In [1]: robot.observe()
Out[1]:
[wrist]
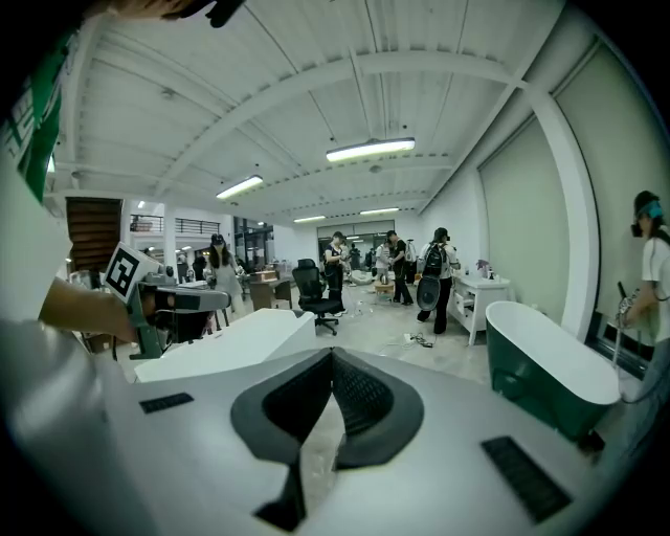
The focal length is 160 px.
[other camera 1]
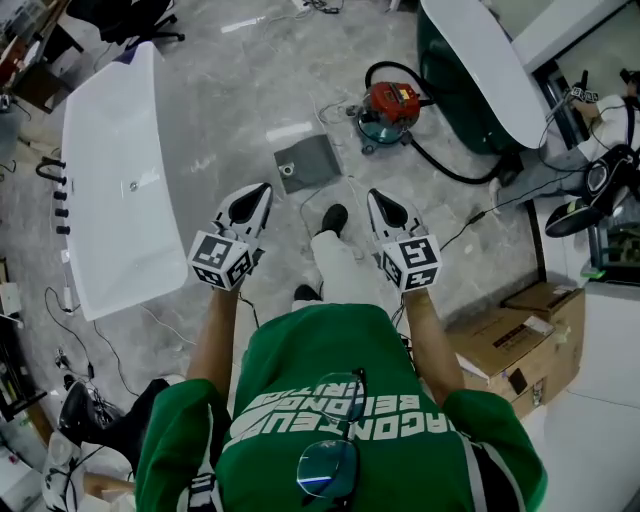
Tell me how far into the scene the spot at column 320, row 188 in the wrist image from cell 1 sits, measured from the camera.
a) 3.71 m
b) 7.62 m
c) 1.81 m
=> a)
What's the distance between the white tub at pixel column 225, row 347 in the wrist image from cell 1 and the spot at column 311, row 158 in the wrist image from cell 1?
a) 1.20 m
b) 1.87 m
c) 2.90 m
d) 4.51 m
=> c)
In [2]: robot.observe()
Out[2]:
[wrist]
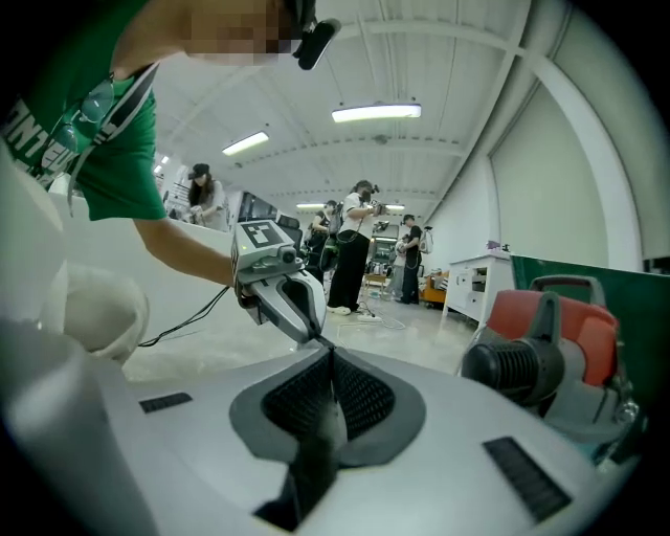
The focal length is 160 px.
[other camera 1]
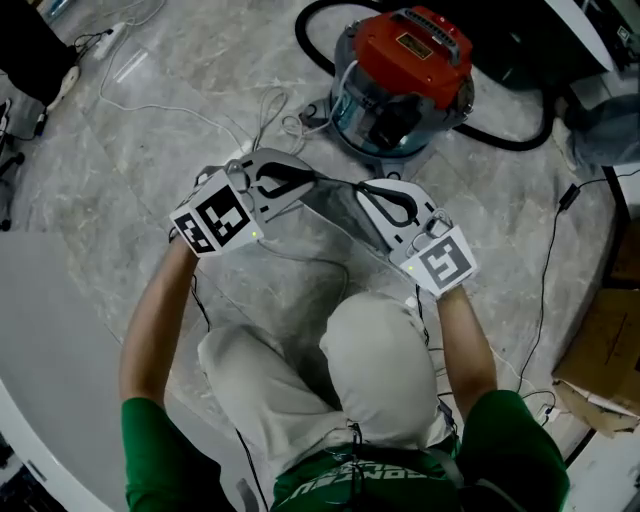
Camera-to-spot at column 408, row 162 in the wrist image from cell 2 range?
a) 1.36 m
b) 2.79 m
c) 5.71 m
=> b)
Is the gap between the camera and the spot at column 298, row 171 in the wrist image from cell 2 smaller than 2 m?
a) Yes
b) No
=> b)
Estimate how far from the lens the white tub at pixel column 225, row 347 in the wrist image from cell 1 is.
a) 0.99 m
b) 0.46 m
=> a)
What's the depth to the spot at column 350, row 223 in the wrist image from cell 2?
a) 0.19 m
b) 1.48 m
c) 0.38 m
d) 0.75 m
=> b)
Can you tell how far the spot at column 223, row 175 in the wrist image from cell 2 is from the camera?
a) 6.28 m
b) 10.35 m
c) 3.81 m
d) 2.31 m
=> c)
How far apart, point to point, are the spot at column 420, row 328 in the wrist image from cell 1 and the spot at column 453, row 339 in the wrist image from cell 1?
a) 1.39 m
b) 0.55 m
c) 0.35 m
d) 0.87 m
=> b)
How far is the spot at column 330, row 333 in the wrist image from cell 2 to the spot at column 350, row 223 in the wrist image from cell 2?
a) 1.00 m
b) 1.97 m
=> a)
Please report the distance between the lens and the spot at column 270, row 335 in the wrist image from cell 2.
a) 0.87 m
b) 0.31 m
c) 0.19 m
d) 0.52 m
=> a)
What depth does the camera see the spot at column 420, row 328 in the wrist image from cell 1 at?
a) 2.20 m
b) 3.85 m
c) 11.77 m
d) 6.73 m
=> a)
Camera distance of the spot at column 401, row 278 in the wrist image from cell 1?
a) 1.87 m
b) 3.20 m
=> b)
